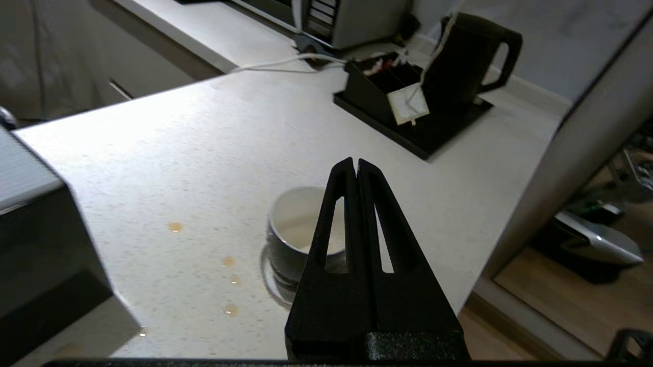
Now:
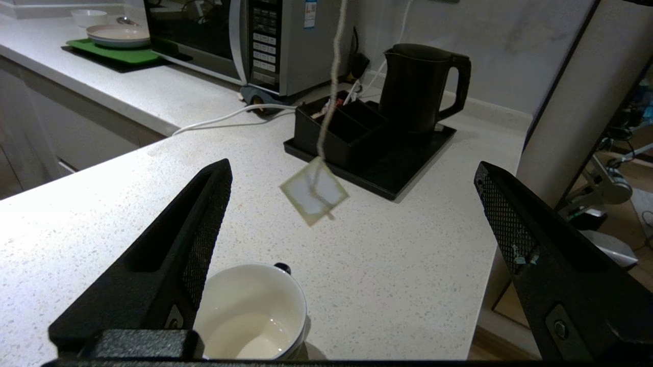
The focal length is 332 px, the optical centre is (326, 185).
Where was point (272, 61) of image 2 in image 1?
[330, 13]
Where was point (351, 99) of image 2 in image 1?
[400, 61]
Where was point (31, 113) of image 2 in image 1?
[90, 33]
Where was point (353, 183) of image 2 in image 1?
[392, 139]
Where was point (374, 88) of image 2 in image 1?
[421, 53]
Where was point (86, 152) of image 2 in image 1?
[140, 77]
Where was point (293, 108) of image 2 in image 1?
[342, 62]
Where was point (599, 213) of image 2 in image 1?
[616, 210]
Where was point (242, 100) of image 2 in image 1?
[295, 47]
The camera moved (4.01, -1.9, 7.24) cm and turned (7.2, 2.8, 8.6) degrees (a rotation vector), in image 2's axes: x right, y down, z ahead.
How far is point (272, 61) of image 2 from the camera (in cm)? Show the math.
Same point in image 1: (330, 13)
Lens distortion: small
With the camera's turn undone = (330, 13) rotated by (-7.2, -2.8, -8.6) degrees = (293, 65)
Parallax in x = 293 - 272 = 21 px
Pixels from centre = 293 - 326 = -33 px
Depth = (focal length × move right - pixels from centre × move ahead) / parallax = (332 × 4.01 - (-33) × 7.24) / 21 = (1331.32 - (-238.92)) / 21 = 1570.24 / 21 = 74.8 cm
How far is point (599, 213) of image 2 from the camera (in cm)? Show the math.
Same point in image 1: (616, 210)
Lens distortion: small
With the camera's turn undone = (616, 210) rotated by (-7.2, -2.8, -8.6) degrees = (595, 209)
Parallax in x = 595 - 599 = -4 px, too small to triangulate
Depth by eye ≈ 159.7 cm
